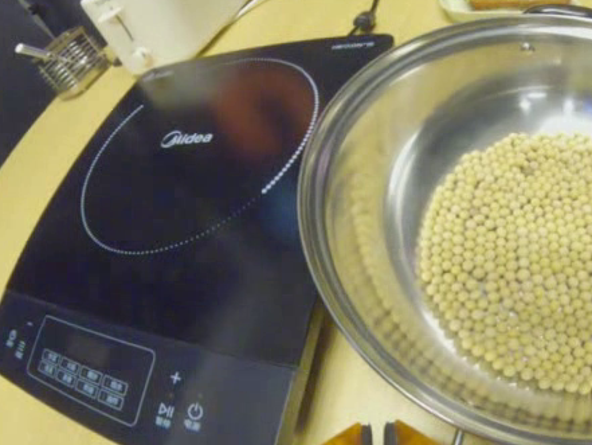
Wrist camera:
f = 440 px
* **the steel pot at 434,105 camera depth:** 24.9 cm
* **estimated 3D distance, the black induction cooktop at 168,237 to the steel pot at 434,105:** 18.7 cm
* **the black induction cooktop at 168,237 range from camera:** 26.1 cm
